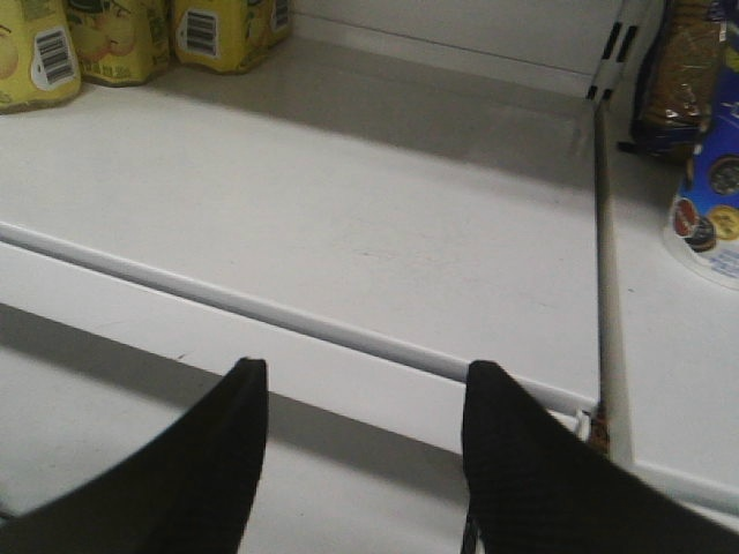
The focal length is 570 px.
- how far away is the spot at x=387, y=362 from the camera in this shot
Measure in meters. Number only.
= 0.215
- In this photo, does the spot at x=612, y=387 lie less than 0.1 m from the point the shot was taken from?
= No
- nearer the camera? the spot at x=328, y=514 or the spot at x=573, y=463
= spot at x=573, y=463
